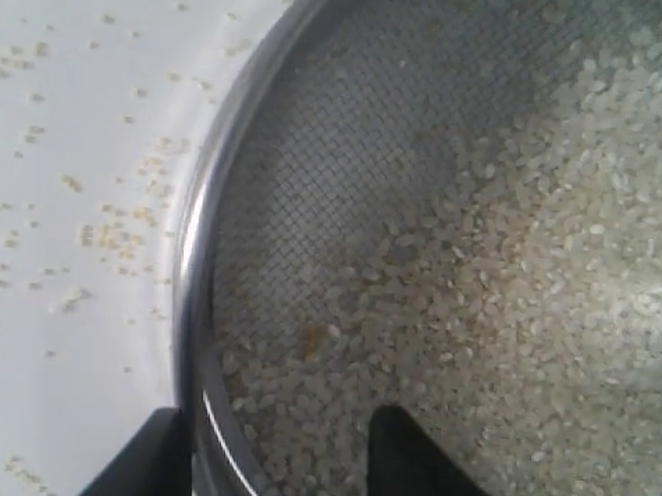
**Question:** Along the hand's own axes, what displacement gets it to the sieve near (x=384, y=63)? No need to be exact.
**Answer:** 0.03 m right, then 0.06 m up, then 0.08 m forward

